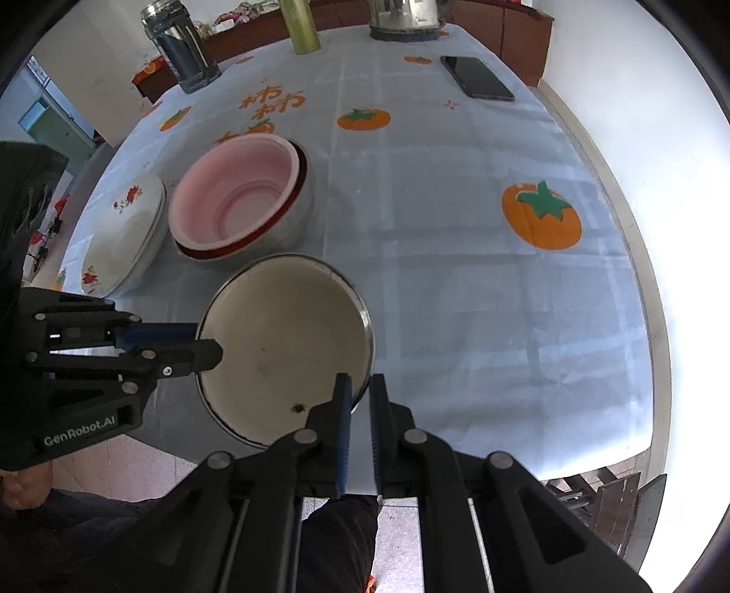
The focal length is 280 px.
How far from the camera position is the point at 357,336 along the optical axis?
5.83 inches

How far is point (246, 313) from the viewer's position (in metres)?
0.174

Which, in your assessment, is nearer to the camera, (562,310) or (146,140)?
(562,310)

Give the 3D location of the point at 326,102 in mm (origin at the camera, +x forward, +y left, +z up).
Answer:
(307, 42, 292)

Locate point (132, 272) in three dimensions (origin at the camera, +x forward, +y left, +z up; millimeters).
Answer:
(228, 242, 43)

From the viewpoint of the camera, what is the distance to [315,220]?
9.44 inches

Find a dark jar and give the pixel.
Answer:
(180, 49)

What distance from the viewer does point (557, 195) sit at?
211 mm

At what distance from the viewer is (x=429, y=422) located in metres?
0.175

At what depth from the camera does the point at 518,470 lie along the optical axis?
61mm

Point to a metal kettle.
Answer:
(404, 18)

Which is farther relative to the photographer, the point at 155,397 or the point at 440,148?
the point at 440,148

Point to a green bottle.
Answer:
(299, 23)

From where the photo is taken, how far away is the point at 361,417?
18.5 cm

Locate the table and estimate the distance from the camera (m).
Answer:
[456,273], 0.204 m

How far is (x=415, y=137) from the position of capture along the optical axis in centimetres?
25.7

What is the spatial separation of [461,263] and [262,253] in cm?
14.9

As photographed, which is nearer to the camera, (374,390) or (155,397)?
(374,390)

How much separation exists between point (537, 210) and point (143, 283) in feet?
1.414

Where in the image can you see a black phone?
(477, 77)

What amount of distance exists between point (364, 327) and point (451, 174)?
0.192m

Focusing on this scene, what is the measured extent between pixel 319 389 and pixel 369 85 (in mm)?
411
